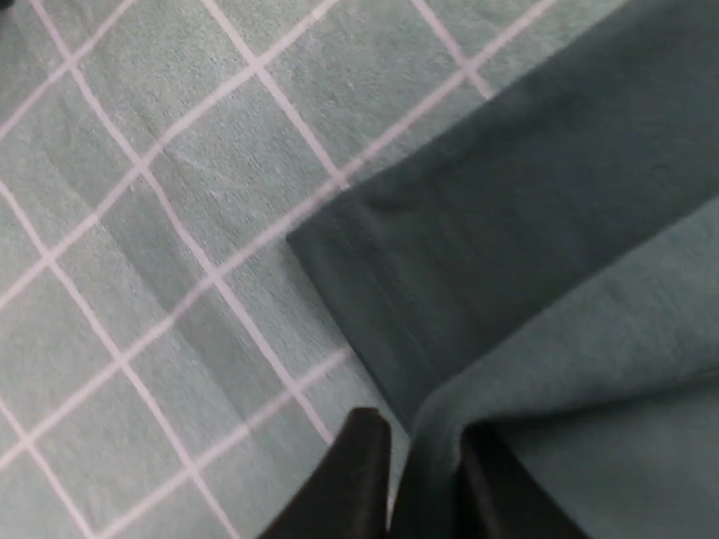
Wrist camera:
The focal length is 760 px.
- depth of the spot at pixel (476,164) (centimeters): 20.2
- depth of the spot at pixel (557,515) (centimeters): 8.3
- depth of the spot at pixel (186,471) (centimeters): 24.4
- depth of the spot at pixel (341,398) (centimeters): 22.3
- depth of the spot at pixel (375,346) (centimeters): 21.6
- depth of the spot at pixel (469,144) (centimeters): 20.3
